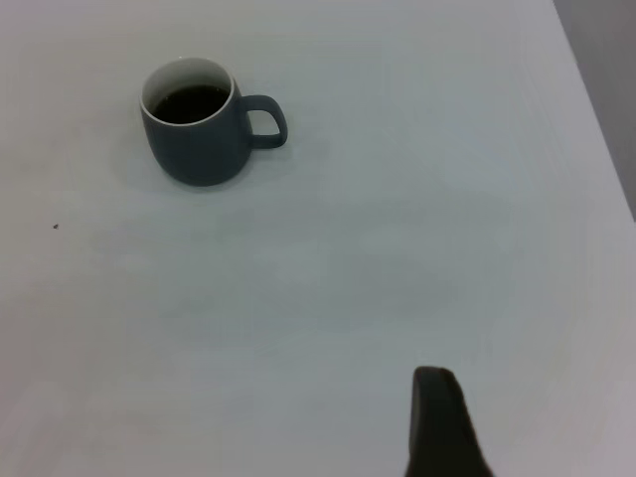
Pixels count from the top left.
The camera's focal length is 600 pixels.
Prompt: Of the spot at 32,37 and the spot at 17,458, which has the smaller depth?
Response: spot at 17,458

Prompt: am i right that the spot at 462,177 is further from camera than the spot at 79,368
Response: yes

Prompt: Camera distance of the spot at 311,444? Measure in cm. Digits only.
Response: 45.9

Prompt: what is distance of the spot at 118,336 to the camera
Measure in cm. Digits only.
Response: 50.7

